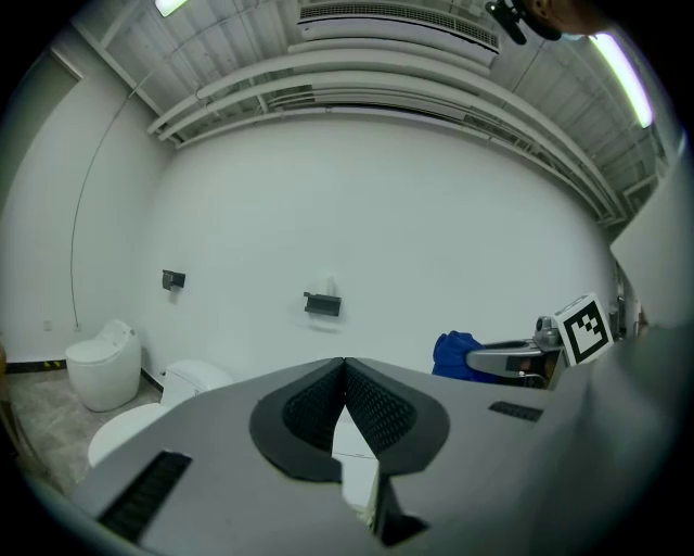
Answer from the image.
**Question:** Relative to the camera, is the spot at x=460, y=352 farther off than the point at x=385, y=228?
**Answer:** No.

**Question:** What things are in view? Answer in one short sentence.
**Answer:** A gripper, white toilets, dark wall-mounted holders, a blue item, a box with a black-and-white marker, ceiling pipes and lights are in view.

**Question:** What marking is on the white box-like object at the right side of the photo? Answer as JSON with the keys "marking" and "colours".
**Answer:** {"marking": "square fiducial marker", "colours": ["black", "white"]}

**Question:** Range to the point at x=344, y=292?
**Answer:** Roughly 79 cm from the viewpoint.

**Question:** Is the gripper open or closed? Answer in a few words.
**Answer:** Closed, with its fingertips together.

